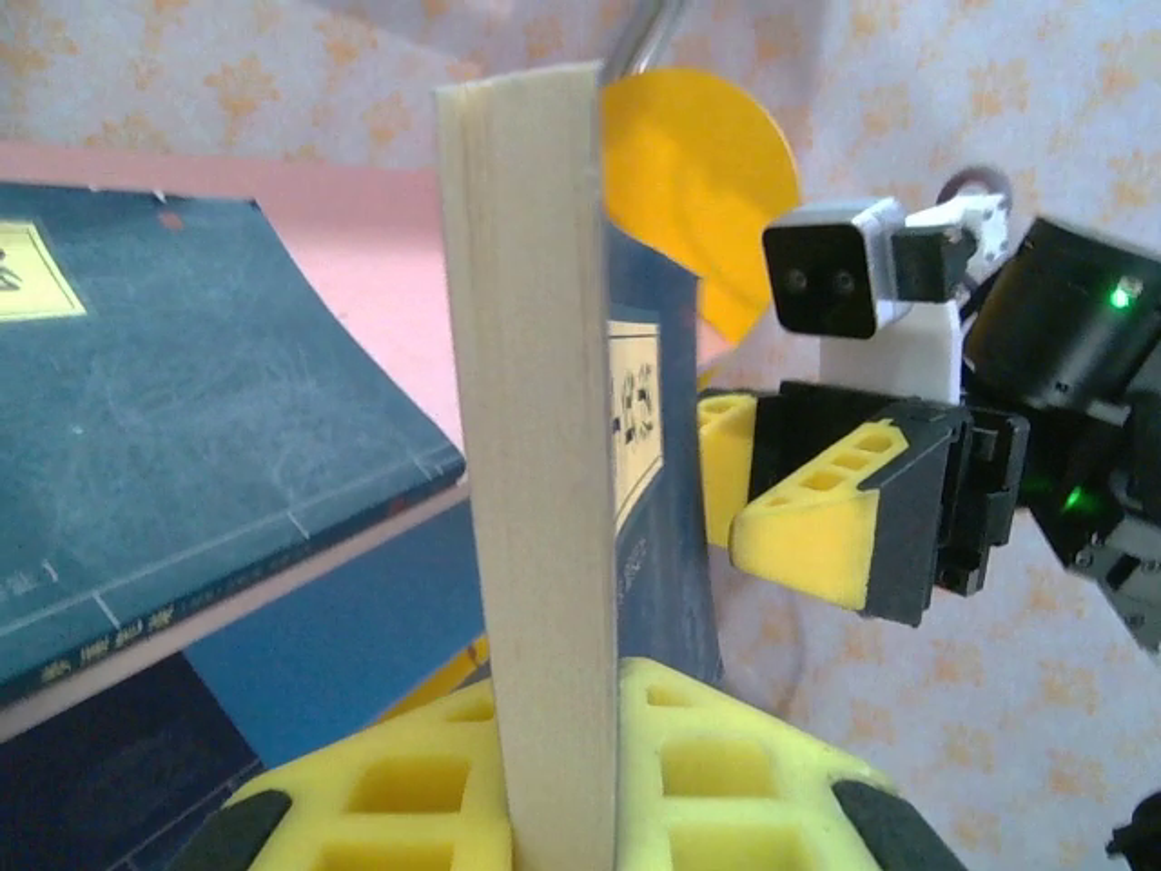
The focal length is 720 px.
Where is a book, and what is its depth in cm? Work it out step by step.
Position in the image: (570, 316)
Edge pixels: (550, 67), (616, 750)
Span in the image = √((616 - 550)² + (750 - 67)²) = 686 px
True span ≈ 4.9 cm
Depth = focal length · true span / span in the image = 720 · 4.9 / 686 = 5.1 cm
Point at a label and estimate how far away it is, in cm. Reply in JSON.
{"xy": [33, 289], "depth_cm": 18.1}
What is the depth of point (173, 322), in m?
0.203
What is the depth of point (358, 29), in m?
0.576
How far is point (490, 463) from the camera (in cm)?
5.2
